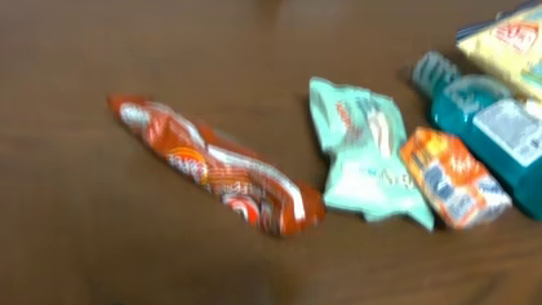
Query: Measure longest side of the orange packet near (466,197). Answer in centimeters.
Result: 7.8 centimeters.
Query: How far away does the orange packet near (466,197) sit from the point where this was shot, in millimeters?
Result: 277 millimeters.
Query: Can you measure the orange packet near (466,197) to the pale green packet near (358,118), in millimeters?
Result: 95 millimeters.
